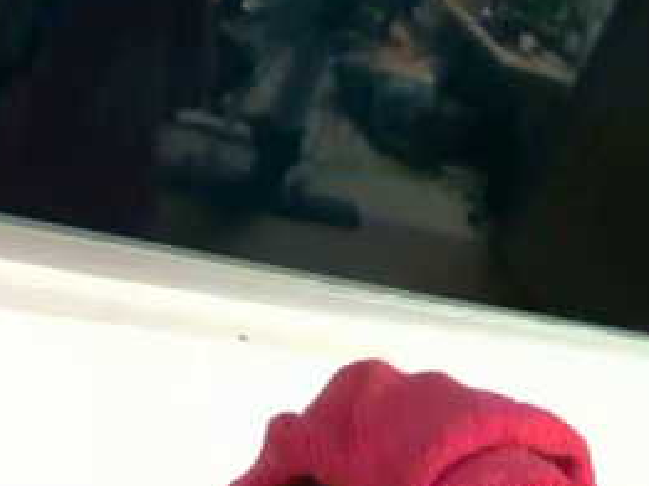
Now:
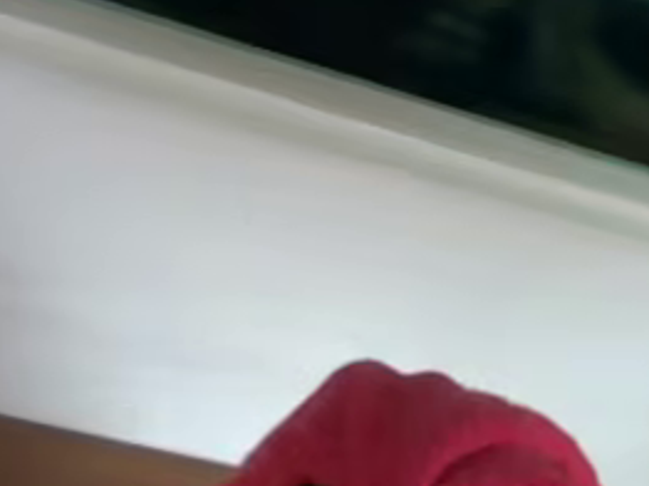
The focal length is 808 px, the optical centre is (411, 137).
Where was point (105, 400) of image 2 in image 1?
out of view
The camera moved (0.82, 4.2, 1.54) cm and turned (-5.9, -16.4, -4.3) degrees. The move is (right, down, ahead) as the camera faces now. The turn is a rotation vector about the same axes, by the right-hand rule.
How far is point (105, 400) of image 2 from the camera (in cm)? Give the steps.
Match in image 1: out of view, so can't triangulate
Depth by eye ≈ 67.1 cm
